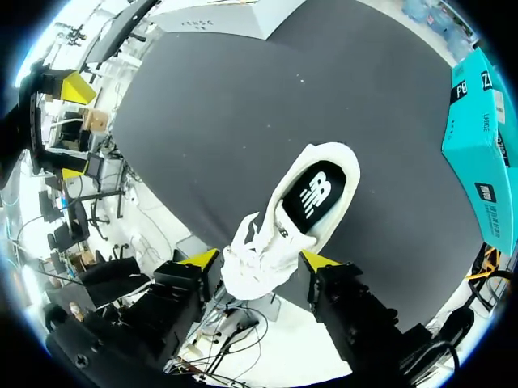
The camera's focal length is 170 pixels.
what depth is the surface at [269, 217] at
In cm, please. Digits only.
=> 18
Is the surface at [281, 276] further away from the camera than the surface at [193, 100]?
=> no
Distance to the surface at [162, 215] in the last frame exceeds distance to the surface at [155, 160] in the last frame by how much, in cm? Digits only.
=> 97
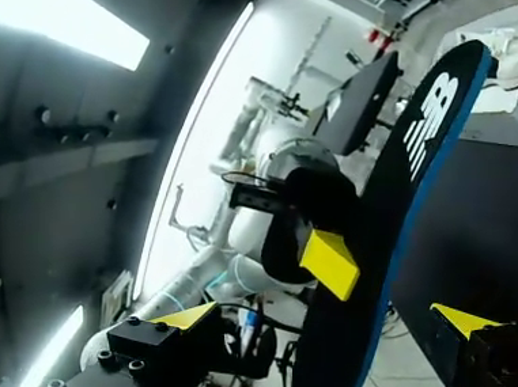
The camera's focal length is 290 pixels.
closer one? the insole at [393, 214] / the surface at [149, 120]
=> insole at [393, 214]
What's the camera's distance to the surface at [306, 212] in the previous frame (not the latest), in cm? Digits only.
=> 22
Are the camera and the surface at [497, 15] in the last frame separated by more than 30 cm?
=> yes
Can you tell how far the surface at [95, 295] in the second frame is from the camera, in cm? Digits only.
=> 398
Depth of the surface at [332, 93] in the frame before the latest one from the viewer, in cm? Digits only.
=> 23
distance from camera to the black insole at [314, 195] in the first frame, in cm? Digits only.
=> 21
